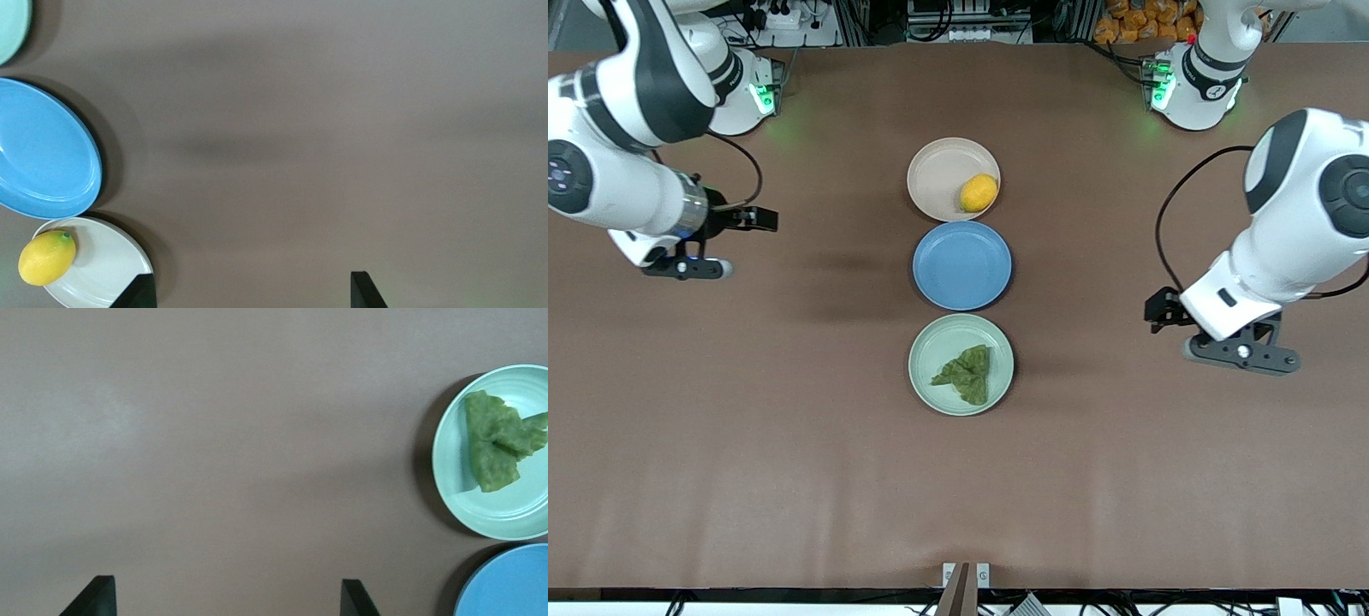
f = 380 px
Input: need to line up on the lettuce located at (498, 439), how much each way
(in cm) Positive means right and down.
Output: (28.3, -5.3)
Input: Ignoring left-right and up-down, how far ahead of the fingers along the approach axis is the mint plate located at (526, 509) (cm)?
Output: 28.2
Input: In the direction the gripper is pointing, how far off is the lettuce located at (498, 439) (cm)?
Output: 26.5
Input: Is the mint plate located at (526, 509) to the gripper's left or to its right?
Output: right
